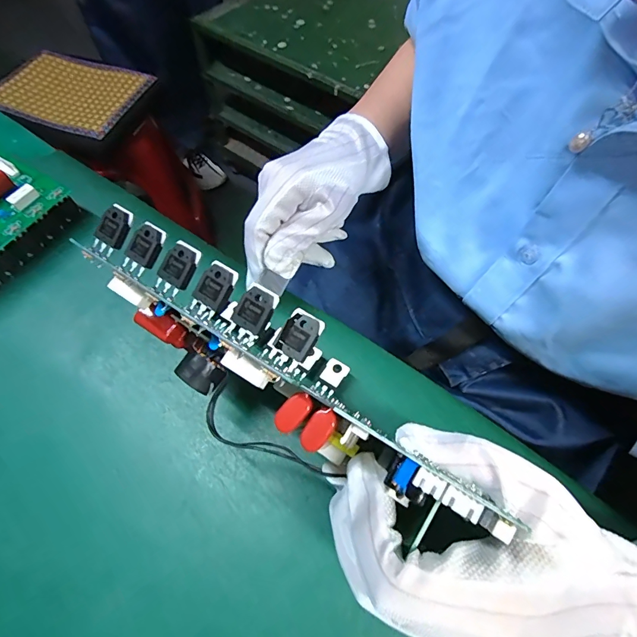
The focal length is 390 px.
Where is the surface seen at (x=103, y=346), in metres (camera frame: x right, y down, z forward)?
(-0.166, 0.021, 0.303)

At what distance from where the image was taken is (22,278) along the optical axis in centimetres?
33.7

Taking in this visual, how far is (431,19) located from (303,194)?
140 millimetres

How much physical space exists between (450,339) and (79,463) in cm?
30.1

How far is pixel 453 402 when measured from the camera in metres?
0.275

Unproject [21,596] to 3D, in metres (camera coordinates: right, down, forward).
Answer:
(-0.172, 0.161, 0.227)

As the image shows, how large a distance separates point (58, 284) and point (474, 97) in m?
0.354

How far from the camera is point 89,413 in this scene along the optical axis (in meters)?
0.274

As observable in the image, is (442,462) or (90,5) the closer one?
(442,462)

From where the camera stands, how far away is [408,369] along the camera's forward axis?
0.952 ft

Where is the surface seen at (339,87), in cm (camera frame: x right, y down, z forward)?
(4.6, -50.8, 86.2)

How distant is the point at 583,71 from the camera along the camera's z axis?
0.649 feet

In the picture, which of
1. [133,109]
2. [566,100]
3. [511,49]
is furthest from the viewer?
[133,109]

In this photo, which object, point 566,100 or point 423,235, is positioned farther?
point 423,235

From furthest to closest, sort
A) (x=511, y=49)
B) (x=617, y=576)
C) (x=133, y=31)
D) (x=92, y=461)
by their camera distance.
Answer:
1. (x=133, y=31)
2. (x=92, y=461)
3. (x=511, y=49)
4. (x=617, y=576)

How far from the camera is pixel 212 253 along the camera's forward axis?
34.9 centimetres

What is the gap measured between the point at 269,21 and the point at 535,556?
127.5 cm

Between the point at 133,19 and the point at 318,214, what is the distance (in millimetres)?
1098

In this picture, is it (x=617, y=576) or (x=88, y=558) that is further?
(x=88, y=558)

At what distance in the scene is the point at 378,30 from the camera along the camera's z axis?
1003 mm

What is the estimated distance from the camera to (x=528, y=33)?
22.5 cm

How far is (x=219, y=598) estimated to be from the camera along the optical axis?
226 mm

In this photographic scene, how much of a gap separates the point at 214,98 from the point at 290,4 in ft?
1.074
